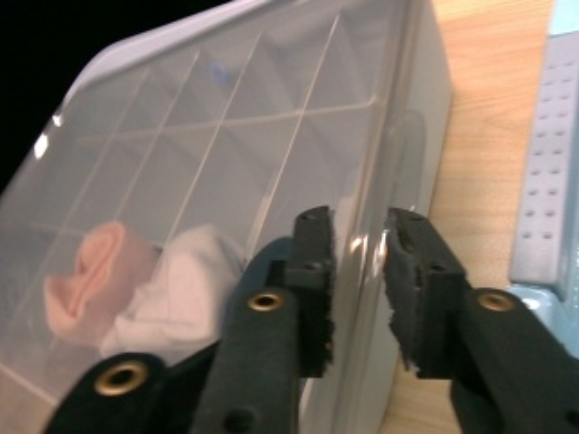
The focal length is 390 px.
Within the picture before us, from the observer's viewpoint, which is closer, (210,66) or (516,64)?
(516,64)

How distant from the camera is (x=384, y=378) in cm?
15.9

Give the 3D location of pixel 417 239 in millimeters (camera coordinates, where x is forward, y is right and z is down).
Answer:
(83, 28, 5)

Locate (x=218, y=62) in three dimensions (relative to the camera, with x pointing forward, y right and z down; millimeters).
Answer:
(275, -48, -106)

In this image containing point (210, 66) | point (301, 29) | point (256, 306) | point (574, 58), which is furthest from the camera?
point (210, 66)

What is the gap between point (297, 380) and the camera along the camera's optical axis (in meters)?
0.054

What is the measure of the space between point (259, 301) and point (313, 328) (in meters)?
0.013

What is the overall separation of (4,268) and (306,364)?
28.8 centimetres

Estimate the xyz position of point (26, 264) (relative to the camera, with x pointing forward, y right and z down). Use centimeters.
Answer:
(28.7, -18.0, 3.3)

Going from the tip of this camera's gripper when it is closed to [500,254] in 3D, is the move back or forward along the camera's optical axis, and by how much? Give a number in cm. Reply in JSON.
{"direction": "forward", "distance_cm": 5.9}

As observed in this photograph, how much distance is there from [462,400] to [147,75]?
315 mm

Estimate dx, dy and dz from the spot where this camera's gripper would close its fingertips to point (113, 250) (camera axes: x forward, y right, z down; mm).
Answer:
(87, -104, 10)

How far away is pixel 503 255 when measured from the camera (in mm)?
169

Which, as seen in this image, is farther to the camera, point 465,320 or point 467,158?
point 467,158

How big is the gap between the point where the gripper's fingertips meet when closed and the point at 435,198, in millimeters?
108

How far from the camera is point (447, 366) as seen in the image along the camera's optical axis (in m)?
0.072

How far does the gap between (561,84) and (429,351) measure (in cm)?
8.5

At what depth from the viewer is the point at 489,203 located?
0.184 m

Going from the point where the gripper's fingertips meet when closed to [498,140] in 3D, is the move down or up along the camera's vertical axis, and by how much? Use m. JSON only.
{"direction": "up", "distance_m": 0.047}

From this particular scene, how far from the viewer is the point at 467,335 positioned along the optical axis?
0.063m

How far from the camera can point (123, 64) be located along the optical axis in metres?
0.310

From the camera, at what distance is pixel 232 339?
0.061 m

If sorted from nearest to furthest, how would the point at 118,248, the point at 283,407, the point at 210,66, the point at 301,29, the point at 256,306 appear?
the point at 283,407 < the point at 256,306 < the point at 118,248 < the point at 301,29 < the point at 210,66

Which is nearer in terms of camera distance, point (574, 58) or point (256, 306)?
point (256, 306)

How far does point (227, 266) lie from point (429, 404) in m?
0.102

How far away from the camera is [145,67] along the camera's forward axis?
12.20 inches

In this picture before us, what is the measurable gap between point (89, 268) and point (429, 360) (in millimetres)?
177
